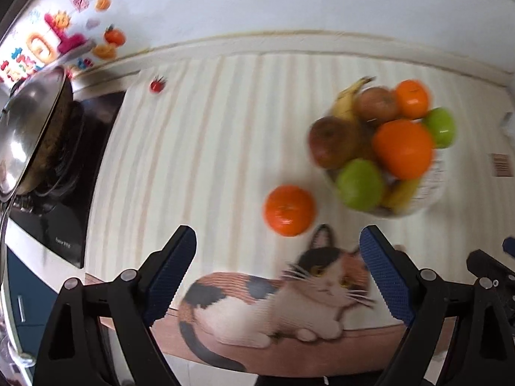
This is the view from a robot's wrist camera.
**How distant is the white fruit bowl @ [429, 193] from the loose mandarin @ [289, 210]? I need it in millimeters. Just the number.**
206

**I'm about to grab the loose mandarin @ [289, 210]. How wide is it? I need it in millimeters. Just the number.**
64

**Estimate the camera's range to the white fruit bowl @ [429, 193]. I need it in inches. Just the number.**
10.8

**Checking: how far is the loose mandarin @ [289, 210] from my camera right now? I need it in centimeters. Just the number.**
25.8

